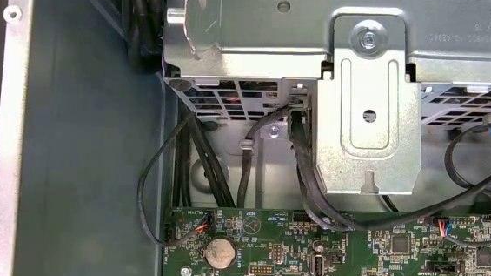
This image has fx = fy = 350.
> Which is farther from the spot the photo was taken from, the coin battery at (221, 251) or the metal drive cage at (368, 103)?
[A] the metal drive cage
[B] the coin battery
B
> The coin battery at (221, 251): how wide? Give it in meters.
0.021 meters
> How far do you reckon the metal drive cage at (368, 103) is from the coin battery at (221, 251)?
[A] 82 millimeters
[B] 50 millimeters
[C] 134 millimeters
C
